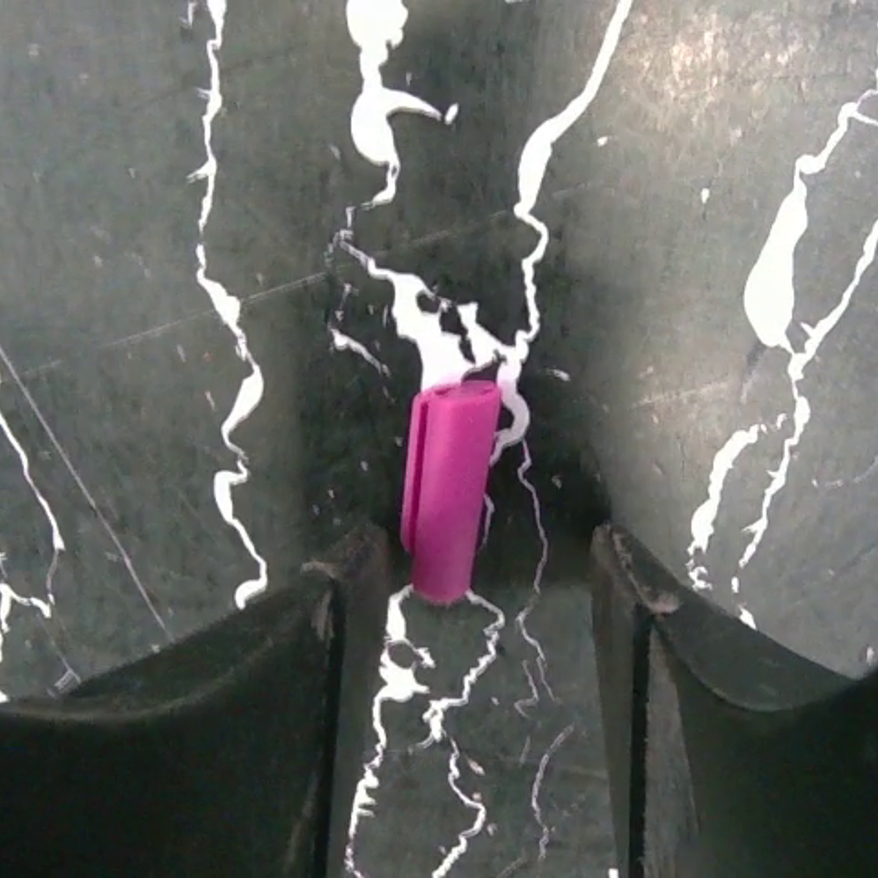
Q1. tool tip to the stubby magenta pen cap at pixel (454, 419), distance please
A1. About 28 millimetres straight-line.

